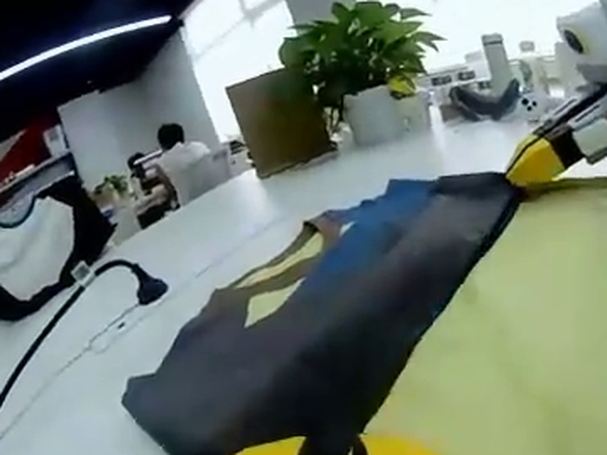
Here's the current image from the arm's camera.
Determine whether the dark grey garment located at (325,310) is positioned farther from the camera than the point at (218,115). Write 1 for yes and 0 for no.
0
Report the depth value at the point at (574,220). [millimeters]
That's 202 millimeters.
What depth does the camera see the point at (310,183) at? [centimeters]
The camera is 61.0 centimeters from the point at (310,183).
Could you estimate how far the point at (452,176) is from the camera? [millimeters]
Roughly 321 millimeters.
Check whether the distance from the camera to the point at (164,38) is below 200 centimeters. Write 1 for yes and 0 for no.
0
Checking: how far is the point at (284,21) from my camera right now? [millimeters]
Roughly 2808 millimeters.
